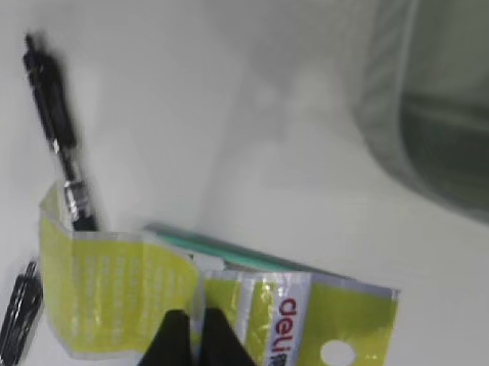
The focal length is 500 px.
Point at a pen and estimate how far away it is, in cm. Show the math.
Position in the image: (42, 67)
Opposite edges: (46, 137), (72, 129)
Span in pixels = √((72 − 46)² + (137 − 129)²) = 27 px
Actual span ≈ 1.3 cm
Depth = focal length × actual span ÷ span in pixels = 500 × 1.3 ÷ 27 = 24.1 cm
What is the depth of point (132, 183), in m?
0.265
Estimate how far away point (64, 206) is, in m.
0.266
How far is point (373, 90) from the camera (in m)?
0.248
